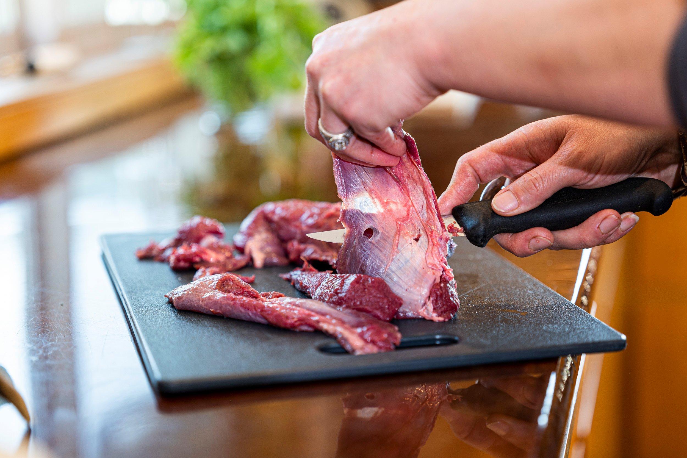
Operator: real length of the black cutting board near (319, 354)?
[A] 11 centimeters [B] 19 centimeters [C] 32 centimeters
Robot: C
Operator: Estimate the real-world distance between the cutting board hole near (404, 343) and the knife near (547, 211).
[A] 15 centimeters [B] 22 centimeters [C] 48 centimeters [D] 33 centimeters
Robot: A
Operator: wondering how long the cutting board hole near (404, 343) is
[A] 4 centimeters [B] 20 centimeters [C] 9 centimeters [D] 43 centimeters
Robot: C
